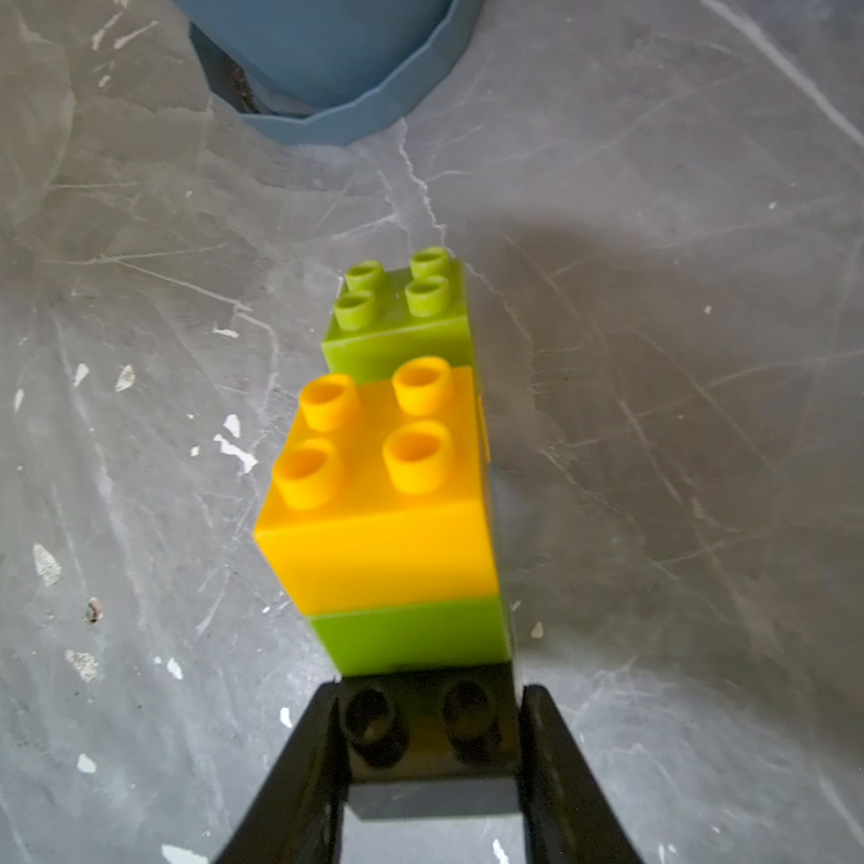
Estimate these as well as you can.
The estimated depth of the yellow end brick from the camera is 3 inches.
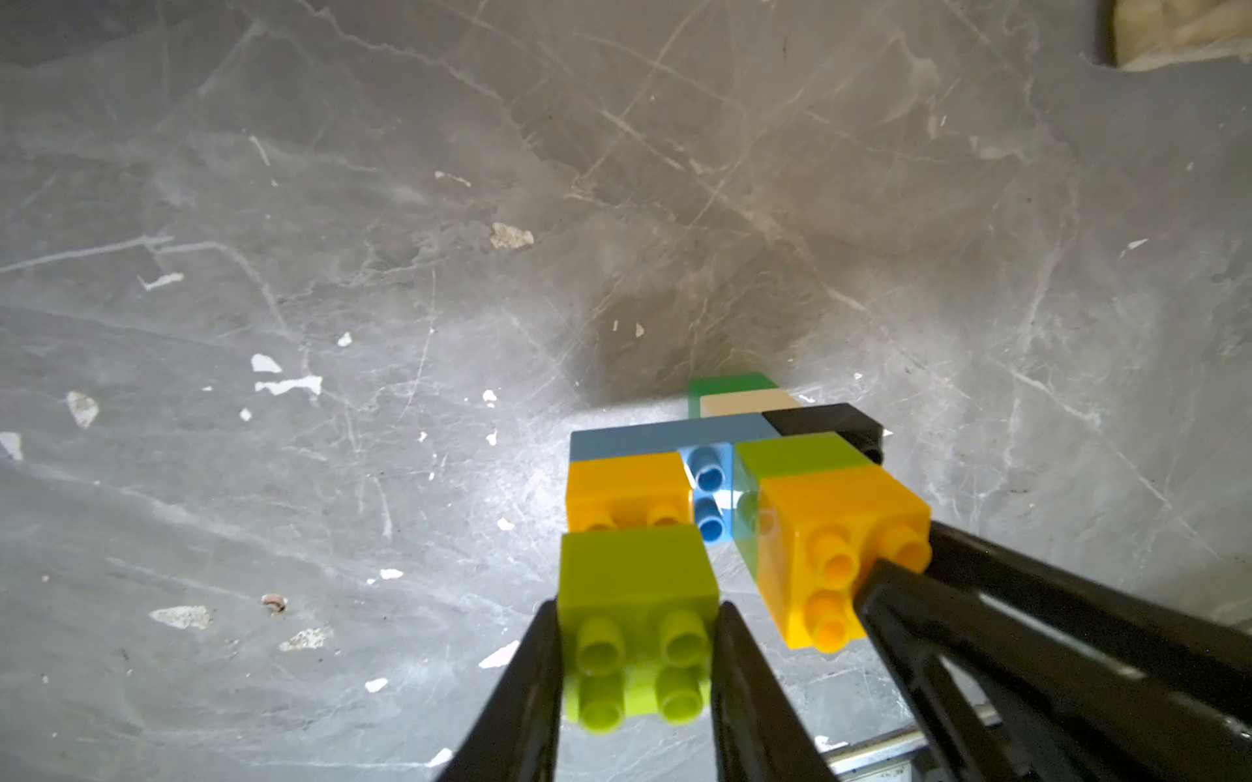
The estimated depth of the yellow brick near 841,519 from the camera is 4 inches.
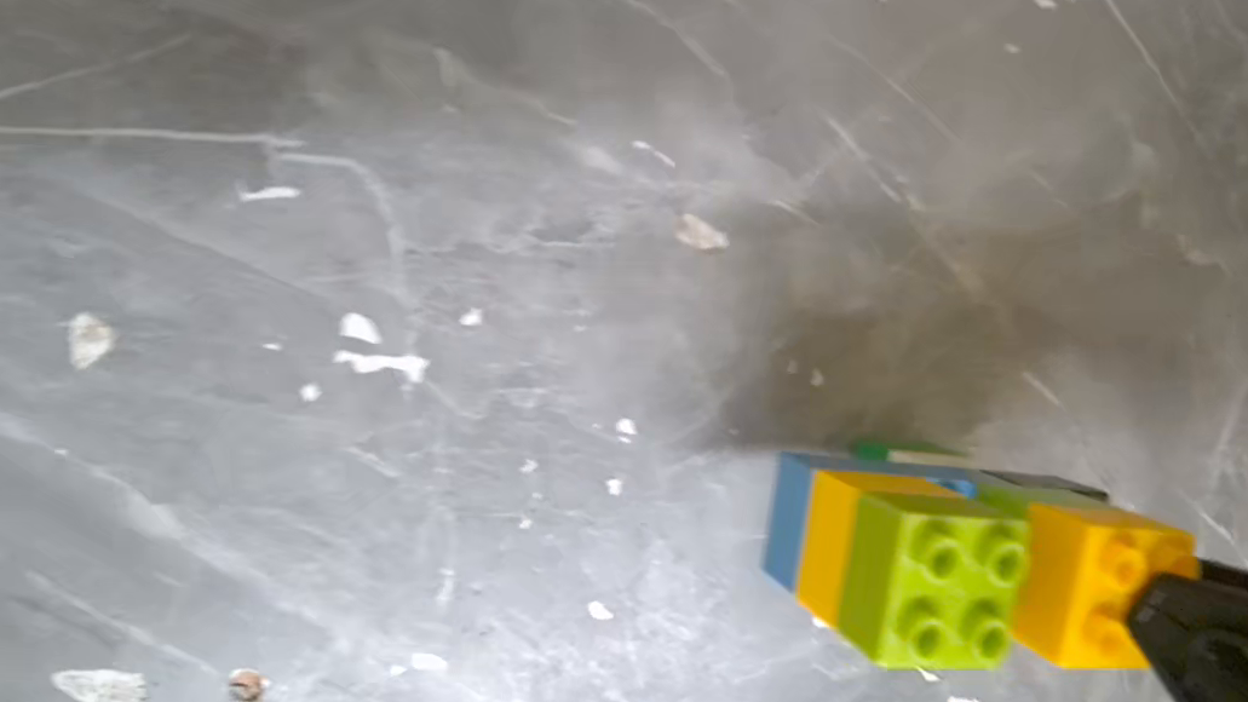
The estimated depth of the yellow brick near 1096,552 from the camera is 7 inches.
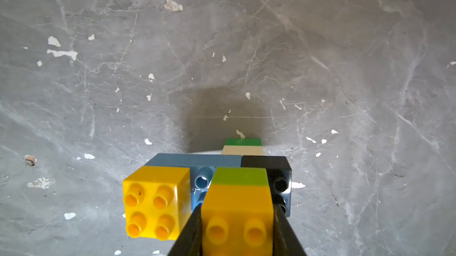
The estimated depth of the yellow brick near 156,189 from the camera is 4 inches.
